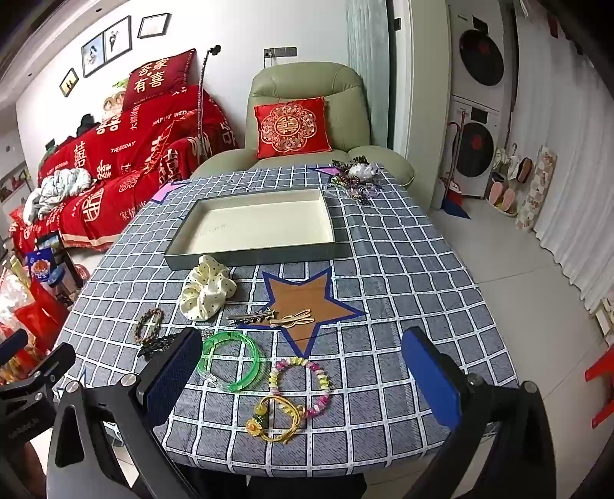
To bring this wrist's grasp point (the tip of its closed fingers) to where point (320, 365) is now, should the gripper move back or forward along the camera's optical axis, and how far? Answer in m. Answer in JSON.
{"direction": "forward", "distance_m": 0.119}

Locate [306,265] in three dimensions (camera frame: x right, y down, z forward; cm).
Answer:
(1.0, 0.6, 37.1)

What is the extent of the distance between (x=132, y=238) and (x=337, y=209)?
49.3 centimetres

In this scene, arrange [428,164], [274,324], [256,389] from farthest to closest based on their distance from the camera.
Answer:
[428,164], [274,324], [256,389]

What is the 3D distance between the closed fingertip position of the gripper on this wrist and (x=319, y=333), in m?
0.159

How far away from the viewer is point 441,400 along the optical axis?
0.063m

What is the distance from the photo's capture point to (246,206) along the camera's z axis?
20.55 inches

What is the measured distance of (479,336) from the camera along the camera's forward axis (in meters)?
0.243

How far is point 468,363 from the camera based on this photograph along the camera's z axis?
8.72 inches

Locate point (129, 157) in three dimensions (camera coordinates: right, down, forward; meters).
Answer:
(-1.389, -0.853, 1.399)

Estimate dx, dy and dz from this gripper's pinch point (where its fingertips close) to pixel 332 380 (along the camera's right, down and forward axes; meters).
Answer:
(0.034, 0.093, 0.104)

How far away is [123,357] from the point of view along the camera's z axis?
9.73 inches

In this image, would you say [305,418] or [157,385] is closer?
[157,385]

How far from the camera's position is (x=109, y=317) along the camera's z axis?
300 mm

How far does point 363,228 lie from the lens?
43.6 cm

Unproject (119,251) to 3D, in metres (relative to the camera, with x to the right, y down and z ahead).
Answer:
(-0.429, -0.025, 0.436)

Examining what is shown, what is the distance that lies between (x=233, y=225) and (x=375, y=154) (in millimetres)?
806

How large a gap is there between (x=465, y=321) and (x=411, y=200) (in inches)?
13.67

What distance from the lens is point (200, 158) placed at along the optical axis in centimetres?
110.3

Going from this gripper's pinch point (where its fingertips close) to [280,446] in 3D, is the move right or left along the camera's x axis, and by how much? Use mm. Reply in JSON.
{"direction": "left", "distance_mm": 21}

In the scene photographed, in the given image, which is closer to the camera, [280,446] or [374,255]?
[280,446]

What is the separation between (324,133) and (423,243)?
1.016 m

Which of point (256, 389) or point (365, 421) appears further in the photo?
point (256, 389)

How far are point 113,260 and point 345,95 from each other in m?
1.463

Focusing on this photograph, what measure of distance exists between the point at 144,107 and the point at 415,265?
6.863ft

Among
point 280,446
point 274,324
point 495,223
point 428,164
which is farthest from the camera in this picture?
point 495,223

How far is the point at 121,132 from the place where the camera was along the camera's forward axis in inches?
51.78
